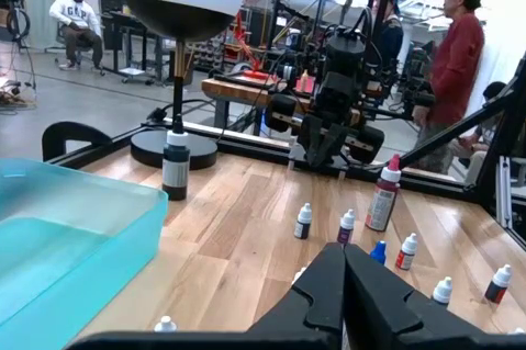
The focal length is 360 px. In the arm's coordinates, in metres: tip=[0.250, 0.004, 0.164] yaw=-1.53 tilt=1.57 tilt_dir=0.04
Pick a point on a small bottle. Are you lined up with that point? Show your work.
Small bottle: pixel (405, 257)
Where the gripper would land, going straight down: below the image
Gap right in the image ≈ 0.121 m
Gap up in the image ≈ 0.268 m
Image right, in the arm's axes = (cos(yaw), sin(yaw)) = (cos(-1.53), sin(-1.53)) = (0.041, -0.999)
Image up, in the arm's axes = (-sin(yaw), cos(yaw)) = (0.999, 0.041)
Move = gap right × image right + gap up × image up = 0.121 × (0.041, -0.999) + 0.268 × (0.999, 0.041) = (0.273, -0.110) m
Target = tip + move = (0.250, 0.004) + (0.273, -0.110) = (0.523, -0.106) m
Distance to move = √(0.273² + (-0.110)²) = 0.294 m
Lined up (within 0.02 m)? 0.294 ≥ 0.02, so no
